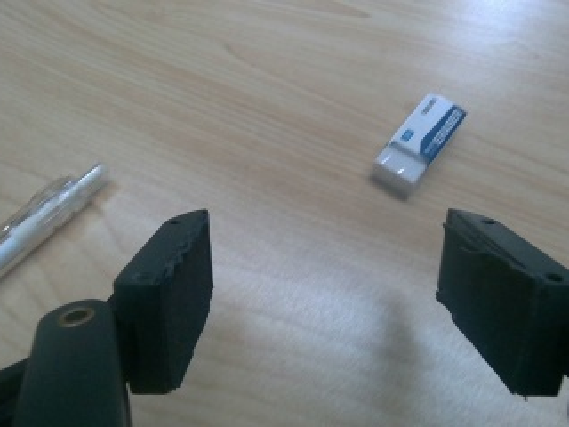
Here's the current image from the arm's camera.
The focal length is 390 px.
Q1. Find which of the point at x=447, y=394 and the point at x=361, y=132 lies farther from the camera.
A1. the point at x=361, y=132

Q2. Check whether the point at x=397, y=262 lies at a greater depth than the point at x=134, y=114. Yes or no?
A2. no

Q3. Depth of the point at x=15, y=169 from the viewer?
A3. approximately 15.6 cm

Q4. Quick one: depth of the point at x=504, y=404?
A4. approximately 11.2 cm

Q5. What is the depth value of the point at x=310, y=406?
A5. approximately 11.3 cm

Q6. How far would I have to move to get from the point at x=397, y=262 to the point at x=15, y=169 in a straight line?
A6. approximately 15.3 cm

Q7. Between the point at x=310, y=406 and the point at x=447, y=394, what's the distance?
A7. approximately 4.1 cm

